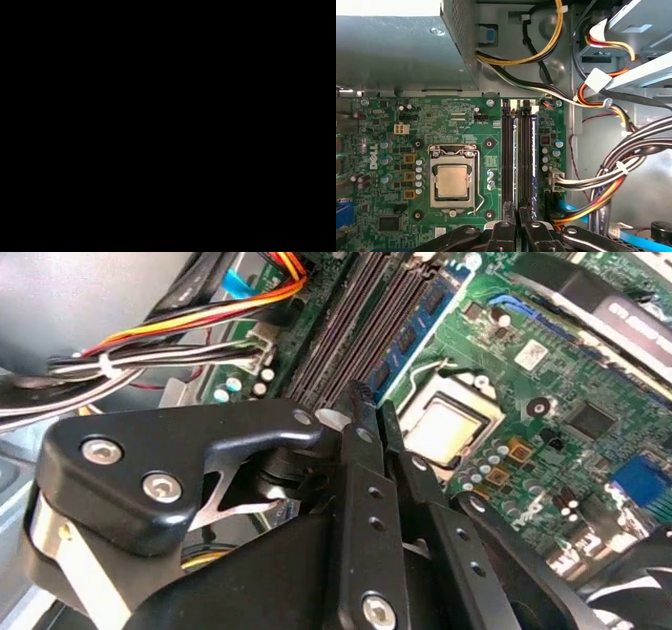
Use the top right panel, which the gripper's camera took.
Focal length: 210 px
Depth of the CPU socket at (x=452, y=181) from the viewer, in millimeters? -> About 213 mm.
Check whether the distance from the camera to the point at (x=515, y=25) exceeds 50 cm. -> No.
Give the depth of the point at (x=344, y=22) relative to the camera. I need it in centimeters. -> About 8.5 cm.
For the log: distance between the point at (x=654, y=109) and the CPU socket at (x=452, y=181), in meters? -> About 0.196 m.
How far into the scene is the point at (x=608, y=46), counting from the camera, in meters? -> About 0.163 m.
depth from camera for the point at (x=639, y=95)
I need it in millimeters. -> About 176 mm.
